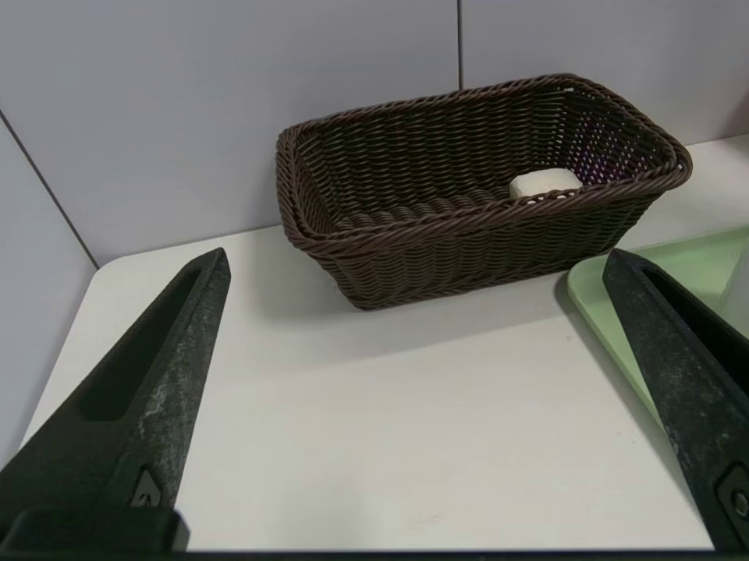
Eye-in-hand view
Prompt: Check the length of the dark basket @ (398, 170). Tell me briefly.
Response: 29.2 centimeters end to end.

